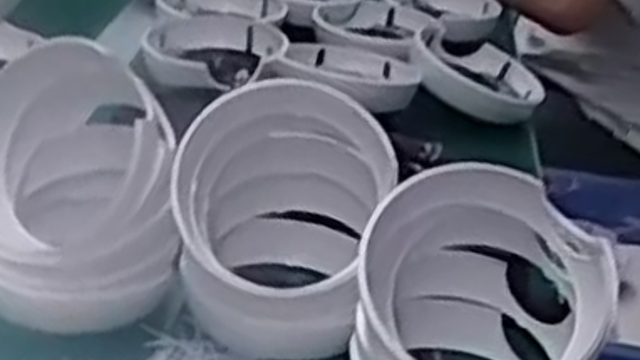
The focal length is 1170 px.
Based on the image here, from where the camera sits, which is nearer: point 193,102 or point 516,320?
point 516,320

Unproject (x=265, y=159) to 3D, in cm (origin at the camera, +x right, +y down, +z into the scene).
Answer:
(-3.1, -1.2, 67.2)

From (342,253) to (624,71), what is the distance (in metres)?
0.654

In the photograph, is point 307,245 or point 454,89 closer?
point 307,245

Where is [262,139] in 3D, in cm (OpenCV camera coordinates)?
(-3.3, -2.3, 66.1)

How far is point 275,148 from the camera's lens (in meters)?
0.665

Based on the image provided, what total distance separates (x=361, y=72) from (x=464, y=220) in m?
0.365

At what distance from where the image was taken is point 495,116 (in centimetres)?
93.9

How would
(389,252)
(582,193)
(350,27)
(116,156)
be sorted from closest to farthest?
(389,252) → (116,156) → (350,27) → (582,193)

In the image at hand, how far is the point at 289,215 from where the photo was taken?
2.294ft

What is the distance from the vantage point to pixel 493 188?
0.579 metres

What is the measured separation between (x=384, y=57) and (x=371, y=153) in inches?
13.03

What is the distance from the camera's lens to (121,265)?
0.623 metres

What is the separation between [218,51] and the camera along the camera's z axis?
39.25 inches

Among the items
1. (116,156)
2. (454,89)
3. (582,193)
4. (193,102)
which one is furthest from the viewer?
(582,193)

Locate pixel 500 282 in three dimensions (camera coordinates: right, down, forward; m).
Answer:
(0.098, 0.056, 0.642)

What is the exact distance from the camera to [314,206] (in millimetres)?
692

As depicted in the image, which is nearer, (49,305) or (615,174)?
(49,305)

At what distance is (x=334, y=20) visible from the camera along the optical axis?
1.043 metres

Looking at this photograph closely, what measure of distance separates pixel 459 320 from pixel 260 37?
1.329ft

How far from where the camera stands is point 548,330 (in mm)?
617

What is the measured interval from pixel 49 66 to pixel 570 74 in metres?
0.899

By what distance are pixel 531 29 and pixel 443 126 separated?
465mm
